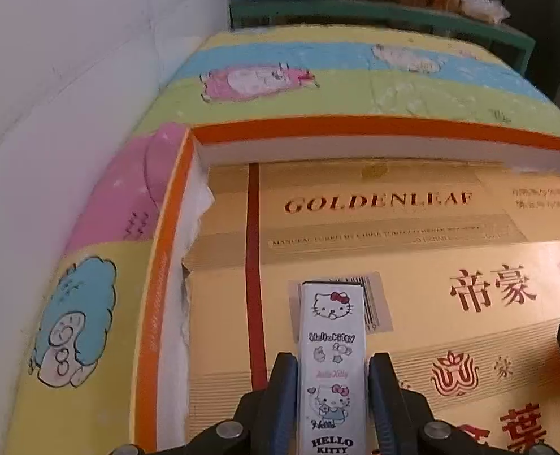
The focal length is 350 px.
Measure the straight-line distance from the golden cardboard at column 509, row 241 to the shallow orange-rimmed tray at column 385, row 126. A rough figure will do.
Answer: About 10 cm
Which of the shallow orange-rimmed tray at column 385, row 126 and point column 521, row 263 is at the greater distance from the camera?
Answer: The shallow orange-rimmed tray at column 385, row 126
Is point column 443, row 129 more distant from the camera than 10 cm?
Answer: Yes
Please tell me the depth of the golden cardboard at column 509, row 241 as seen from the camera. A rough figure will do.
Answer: About 16 cm
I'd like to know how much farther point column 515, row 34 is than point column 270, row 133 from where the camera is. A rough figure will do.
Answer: About 48 cm
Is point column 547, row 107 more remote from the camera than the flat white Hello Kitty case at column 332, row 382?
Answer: Yes
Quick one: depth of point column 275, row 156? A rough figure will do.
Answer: About 22 cm
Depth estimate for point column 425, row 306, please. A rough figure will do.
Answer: About 14 cm
